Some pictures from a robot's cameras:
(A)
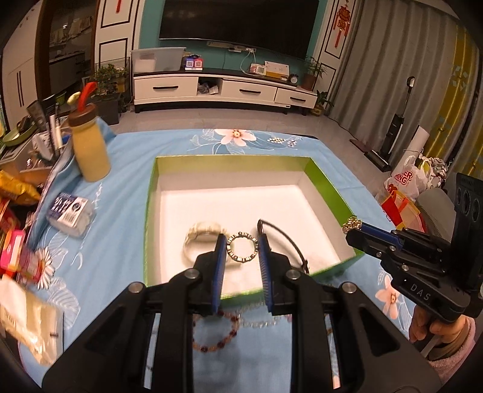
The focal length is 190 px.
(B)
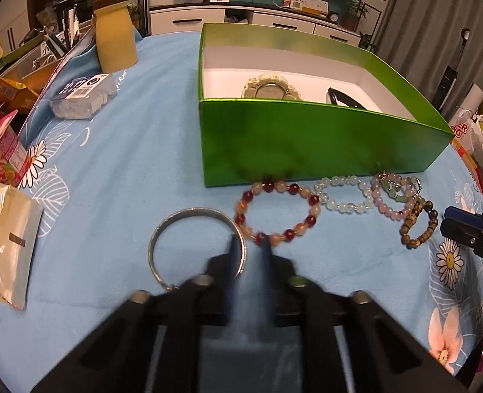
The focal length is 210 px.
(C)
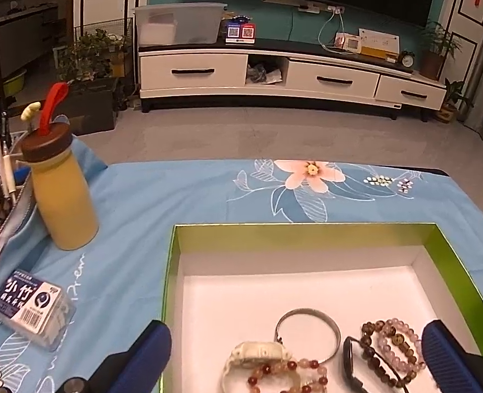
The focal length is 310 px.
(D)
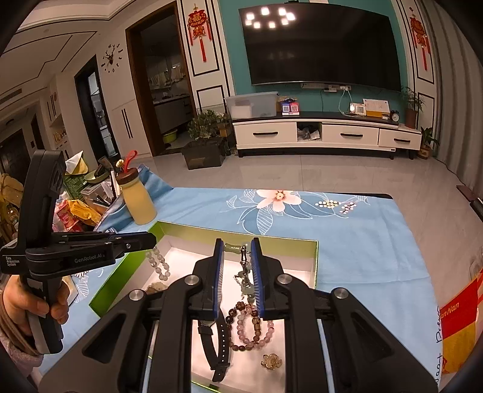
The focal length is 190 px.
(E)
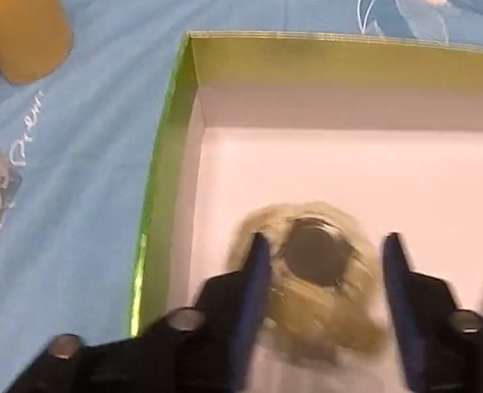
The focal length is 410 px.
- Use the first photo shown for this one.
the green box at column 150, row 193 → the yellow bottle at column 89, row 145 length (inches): 7.4
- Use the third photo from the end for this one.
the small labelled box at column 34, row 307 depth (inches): 9.3
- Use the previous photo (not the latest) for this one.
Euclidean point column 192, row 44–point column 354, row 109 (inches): 74.0
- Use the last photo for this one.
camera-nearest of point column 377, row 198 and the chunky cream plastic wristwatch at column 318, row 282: chunky cream plastic wristwatch at column 318, row 282
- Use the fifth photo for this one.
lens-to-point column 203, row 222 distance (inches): 8.6
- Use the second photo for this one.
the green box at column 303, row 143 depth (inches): 4.9
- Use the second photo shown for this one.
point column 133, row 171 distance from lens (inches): 6.0
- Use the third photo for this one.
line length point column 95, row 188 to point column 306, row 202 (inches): 12.2
